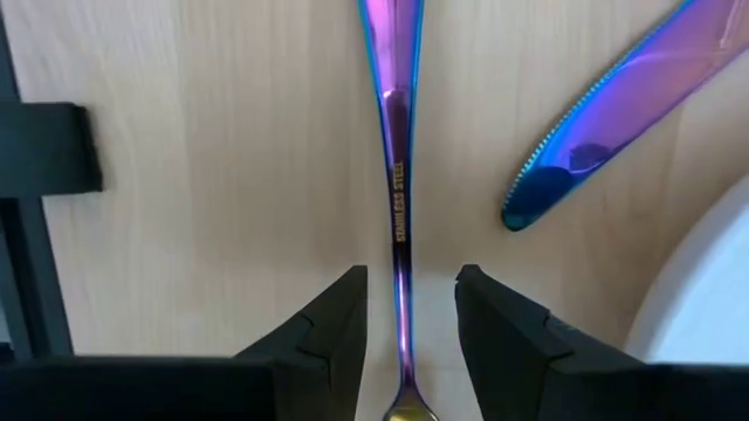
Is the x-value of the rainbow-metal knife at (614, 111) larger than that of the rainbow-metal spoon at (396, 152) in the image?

yes

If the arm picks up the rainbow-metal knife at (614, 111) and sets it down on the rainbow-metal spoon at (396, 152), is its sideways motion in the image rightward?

no

